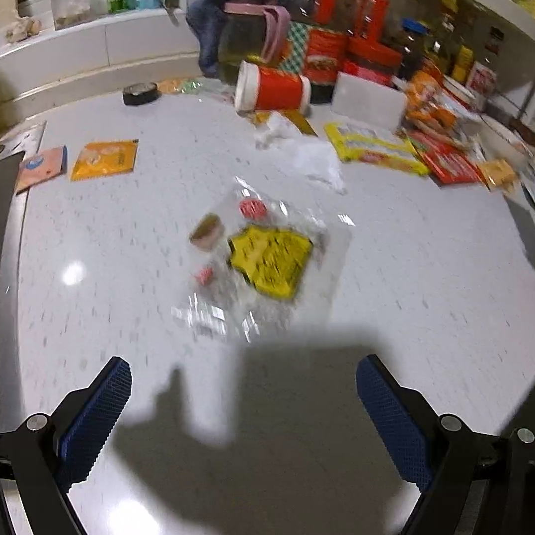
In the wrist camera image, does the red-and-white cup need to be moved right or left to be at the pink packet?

left

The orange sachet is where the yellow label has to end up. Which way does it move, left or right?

left

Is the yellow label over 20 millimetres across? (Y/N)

Y

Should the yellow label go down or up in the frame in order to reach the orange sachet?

up

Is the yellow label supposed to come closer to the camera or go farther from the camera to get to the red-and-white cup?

farther

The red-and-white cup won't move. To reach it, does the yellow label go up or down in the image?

up

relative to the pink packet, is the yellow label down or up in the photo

down

